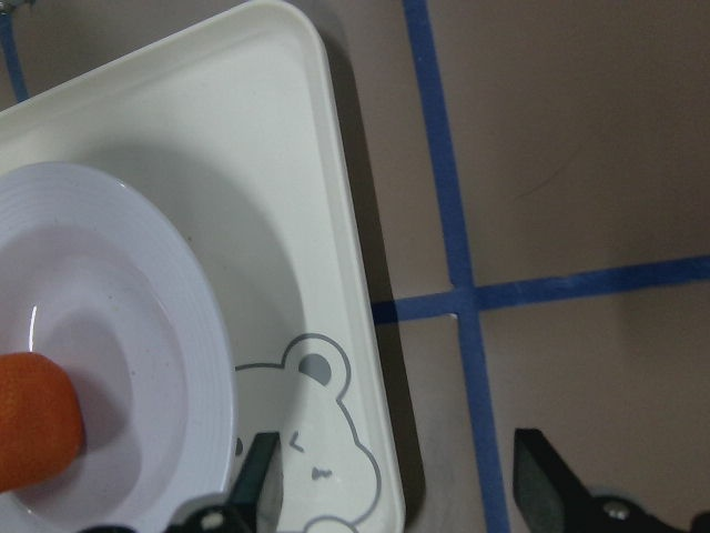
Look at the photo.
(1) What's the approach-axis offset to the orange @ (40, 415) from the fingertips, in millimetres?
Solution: about 93 millimetres
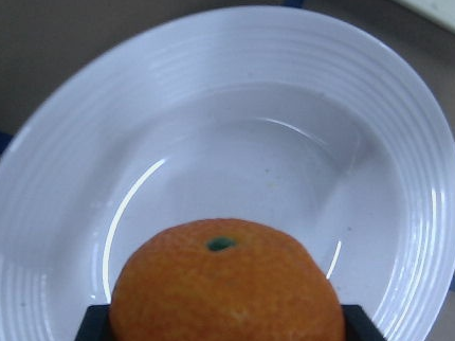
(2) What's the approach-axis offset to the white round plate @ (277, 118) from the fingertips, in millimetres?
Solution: about 42 millimetres
